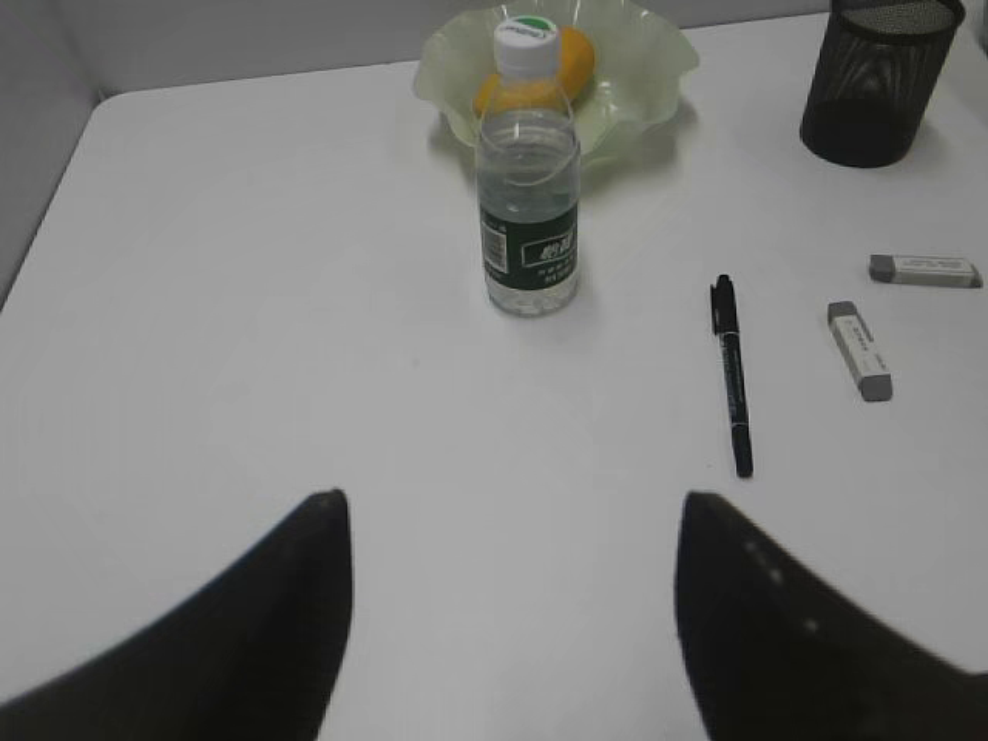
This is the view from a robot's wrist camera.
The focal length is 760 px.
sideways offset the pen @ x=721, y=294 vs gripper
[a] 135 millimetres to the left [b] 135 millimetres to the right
b
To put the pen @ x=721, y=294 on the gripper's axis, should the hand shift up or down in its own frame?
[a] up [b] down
b
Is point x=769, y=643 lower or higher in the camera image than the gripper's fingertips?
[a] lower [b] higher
a
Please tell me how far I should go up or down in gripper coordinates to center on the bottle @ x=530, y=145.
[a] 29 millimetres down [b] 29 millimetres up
b
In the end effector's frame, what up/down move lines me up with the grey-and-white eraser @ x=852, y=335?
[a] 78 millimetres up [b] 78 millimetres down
b
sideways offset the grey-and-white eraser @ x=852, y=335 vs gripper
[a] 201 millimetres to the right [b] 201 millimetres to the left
a
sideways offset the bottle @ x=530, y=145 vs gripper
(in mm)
14 millimetres to the right
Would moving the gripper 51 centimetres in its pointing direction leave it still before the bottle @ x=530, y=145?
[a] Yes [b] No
b
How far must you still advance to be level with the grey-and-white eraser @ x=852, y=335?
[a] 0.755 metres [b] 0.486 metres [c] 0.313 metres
c
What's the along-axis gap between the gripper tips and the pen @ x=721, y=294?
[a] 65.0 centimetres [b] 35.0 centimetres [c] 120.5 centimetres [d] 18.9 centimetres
b
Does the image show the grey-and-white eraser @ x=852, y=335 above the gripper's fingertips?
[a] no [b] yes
b
